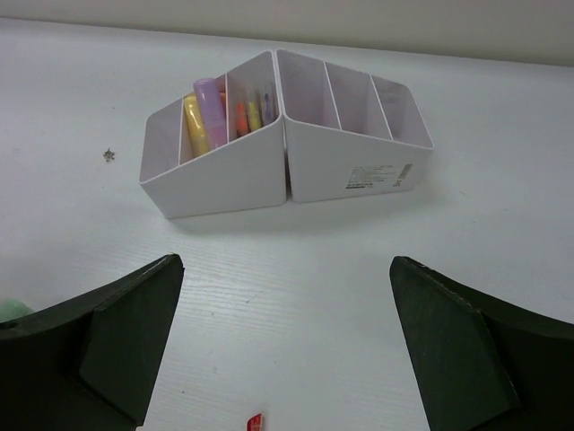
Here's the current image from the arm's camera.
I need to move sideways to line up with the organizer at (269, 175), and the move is 1.5 cm left.
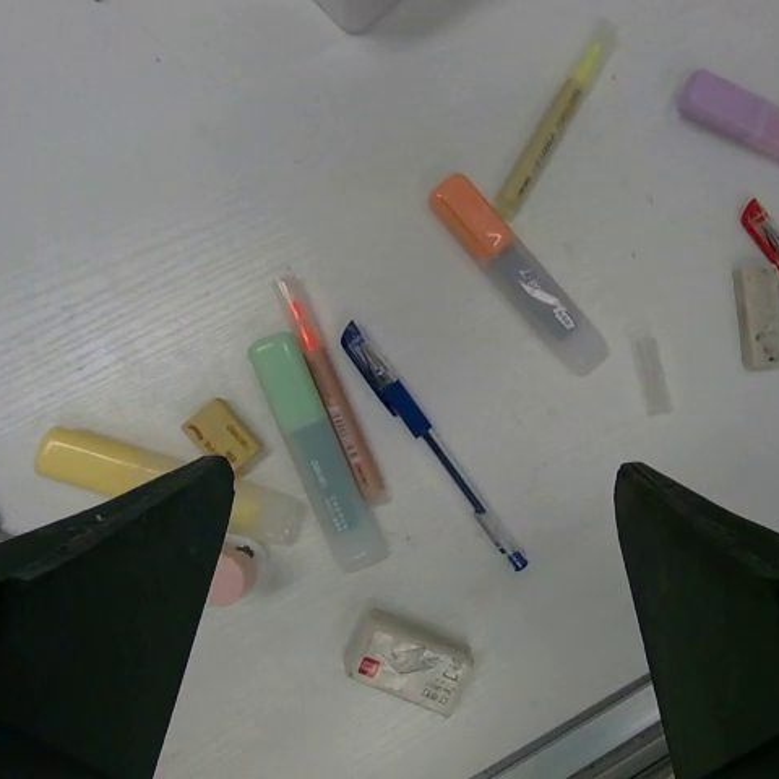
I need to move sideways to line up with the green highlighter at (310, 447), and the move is 5.7 cm left.
